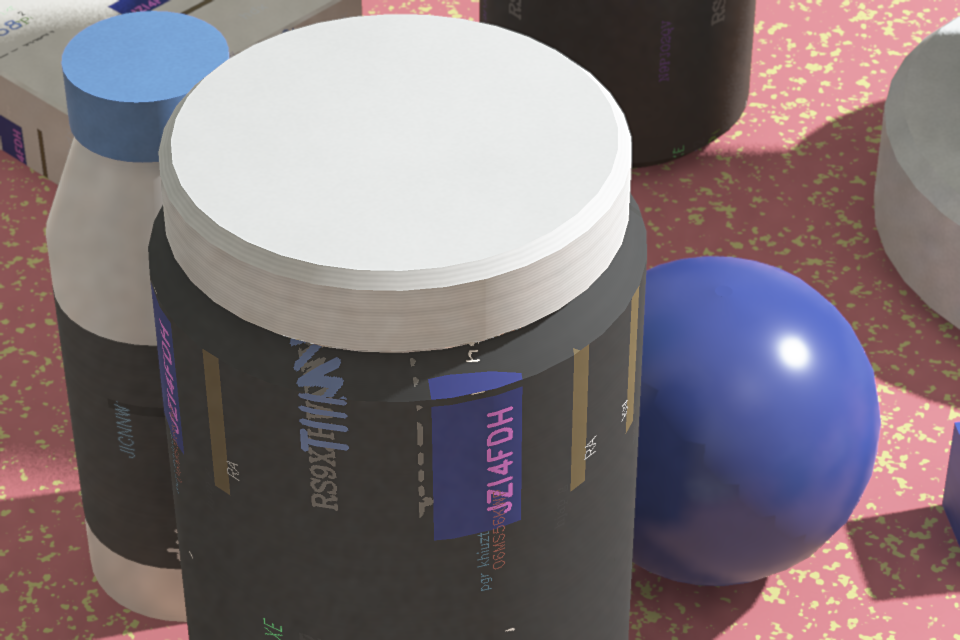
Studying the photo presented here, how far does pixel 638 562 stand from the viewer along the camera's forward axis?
506mm

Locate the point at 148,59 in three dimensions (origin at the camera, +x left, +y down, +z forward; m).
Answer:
(0.060, -0.047, 0.456)

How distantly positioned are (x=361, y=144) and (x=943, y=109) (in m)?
0.253

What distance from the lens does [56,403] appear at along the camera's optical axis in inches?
22.44

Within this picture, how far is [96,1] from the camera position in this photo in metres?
0.653

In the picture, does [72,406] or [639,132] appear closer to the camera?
[72,406]

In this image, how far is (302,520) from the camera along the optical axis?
0.384 meters

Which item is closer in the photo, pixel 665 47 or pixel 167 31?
pixel 167 31

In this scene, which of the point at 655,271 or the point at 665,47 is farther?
the point at 665,47

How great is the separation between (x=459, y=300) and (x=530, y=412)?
24 millimetres

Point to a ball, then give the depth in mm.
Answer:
[746, 422], 481 mm

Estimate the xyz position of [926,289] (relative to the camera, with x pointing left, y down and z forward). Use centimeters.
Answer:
(-10.4, -0.7, 58.9)

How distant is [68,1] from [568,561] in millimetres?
304

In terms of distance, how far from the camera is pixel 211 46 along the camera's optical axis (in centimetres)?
45.9

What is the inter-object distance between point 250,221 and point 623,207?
0.056 metres

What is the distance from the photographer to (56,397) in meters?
0.572

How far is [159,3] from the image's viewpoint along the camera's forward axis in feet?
2.139

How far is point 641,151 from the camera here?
2.065 feet
